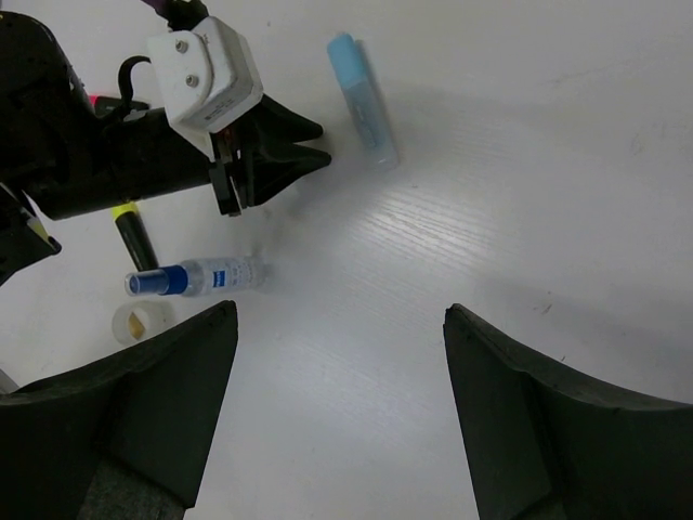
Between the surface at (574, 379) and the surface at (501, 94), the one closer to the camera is the surface at (574, 379).
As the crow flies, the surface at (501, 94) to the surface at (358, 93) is 11.0 centimeters.
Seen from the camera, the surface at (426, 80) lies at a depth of 33.1 centimeters.
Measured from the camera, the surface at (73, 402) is 6.5 centimeters away.
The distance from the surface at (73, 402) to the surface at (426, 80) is 32.5 centimeters.
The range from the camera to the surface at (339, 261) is 36.9 centimeters.
